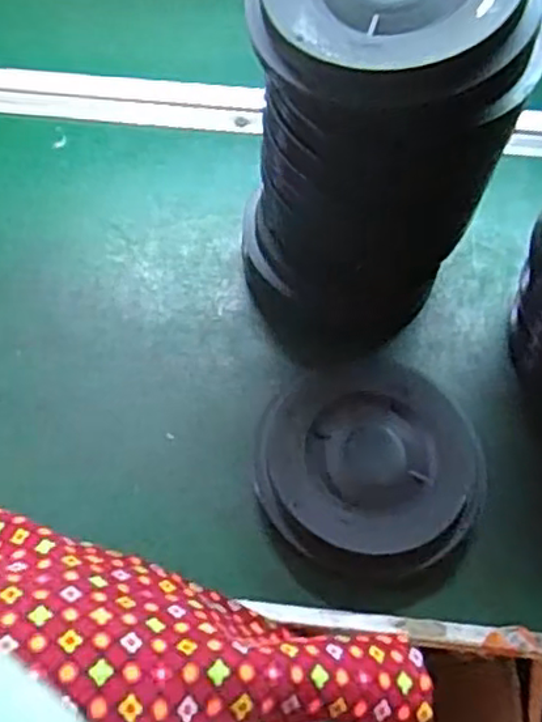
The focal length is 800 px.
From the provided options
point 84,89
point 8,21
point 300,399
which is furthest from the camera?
point 8,21

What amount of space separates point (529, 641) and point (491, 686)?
47mm

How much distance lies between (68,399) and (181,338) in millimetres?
77

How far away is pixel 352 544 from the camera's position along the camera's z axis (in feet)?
1.358

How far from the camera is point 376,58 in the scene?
30.2cm

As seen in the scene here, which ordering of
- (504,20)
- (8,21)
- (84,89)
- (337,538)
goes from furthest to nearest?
(8,21) → (84,89) → (337,538) → (504,20)

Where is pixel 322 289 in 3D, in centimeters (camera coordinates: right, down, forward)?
(3.0, -4.3, 47.0)

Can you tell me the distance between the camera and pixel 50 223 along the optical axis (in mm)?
531

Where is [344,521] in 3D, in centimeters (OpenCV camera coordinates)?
(3.8, 8.2, 42.1)

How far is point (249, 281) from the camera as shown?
506 millimetres

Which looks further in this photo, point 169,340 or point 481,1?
point 169,340

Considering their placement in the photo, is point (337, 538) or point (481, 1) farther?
point (337, 538)

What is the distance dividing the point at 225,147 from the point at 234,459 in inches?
9.41

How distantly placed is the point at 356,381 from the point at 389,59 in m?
0.203

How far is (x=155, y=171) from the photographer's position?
55.7 centimetres

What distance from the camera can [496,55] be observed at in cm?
30.3

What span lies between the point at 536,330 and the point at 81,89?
36.7 centimetres

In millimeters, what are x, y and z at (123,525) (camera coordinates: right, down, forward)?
(-81, 89, 443)

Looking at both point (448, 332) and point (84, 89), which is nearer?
point (448, 332)

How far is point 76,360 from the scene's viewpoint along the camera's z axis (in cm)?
48.4

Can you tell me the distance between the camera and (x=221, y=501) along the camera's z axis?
44.7cm

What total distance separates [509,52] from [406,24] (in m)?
0.042

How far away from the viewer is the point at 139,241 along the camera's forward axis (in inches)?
20.79
